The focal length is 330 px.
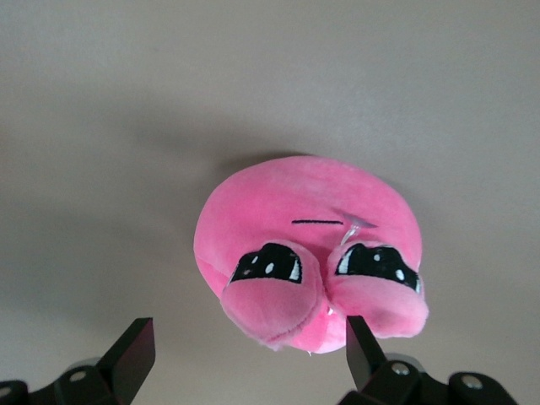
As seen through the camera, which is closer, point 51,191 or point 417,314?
point 417,314

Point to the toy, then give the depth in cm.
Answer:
(307,229), 21.7 cm

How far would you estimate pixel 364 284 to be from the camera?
177 millimetres

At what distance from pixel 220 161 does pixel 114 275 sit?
0.576 ft

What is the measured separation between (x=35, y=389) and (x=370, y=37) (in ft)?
1.766

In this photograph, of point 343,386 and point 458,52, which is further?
point 343,386

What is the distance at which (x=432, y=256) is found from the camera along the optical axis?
0.327 meters

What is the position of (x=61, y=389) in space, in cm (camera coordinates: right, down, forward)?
(-6.4, 5.6, 9.8)

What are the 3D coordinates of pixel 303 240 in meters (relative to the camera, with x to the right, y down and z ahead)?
(0.021, 0.024, 0.215)

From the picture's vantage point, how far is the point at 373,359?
0.113 metres

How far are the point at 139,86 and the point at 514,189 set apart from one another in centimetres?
36.7

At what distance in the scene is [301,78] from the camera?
0.965 ft

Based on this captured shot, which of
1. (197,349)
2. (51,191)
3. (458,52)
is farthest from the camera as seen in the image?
(197,349)

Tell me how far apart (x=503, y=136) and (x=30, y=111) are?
0.449m

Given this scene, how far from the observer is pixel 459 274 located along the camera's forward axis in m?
0.330

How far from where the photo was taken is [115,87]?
30.7cm

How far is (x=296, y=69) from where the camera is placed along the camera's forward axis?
292mm

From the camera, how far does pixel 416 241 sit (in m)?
0.248
